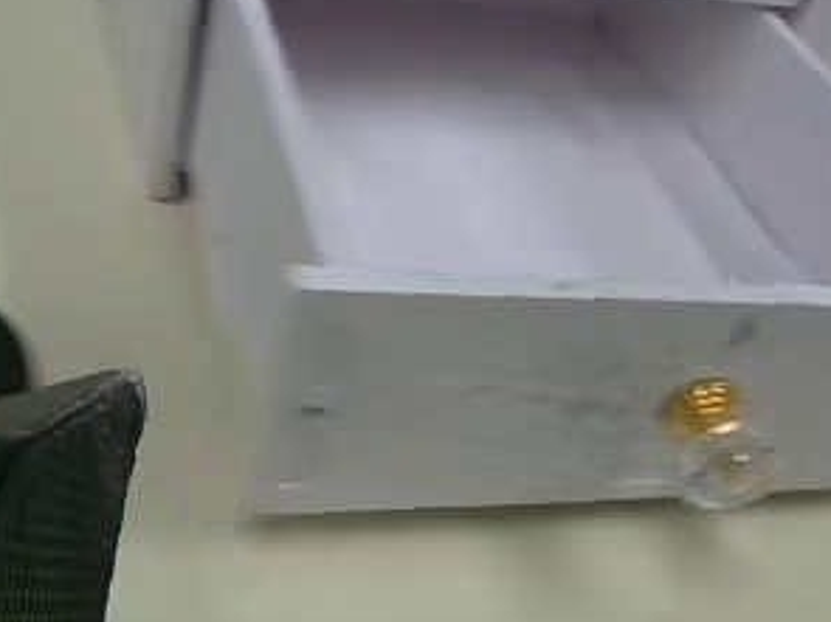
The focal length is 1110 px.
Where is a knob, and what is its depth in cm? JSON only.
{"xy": [730, 457], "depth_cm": 19.4}
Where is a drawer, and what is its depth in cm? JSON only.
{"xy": [505, 209], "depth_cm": 26.6}
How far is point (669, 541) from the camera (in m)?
0.210
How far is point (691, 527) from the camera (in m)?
0.214
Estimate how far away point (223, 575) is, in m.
0.179
